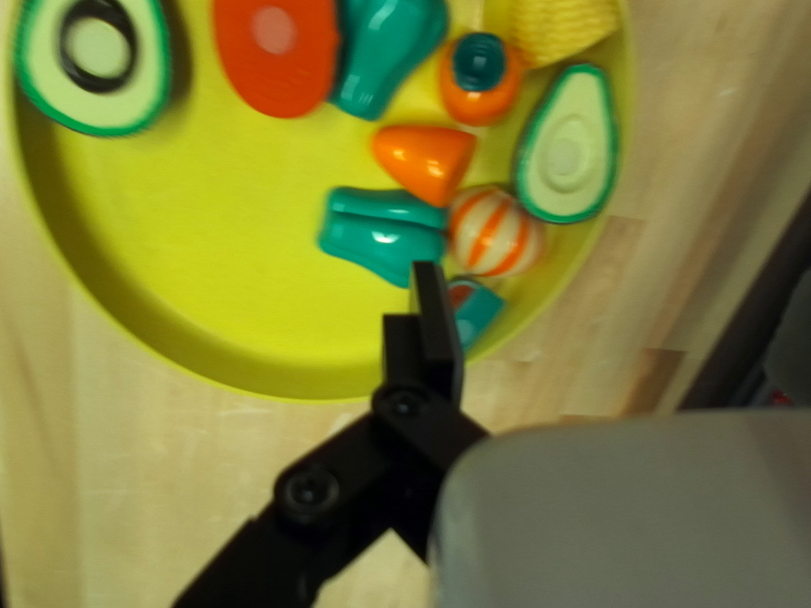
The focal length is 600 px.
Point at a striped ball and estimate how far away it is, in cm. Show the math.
Position in the image: (496, 230)
Opposite edges: (449, 231), (546, 231)
Size in the image = 546 − 449 = 97 px
Actual size ≈ 4.4 cm
Distance = focal length × actual size ÷ size in the image = 600 × 4.4 ÷ 97 = 27.2 cm
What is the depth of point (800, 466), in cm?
7.0
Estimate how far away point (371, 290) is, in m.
0.301
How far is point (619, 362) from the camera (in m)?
0.367
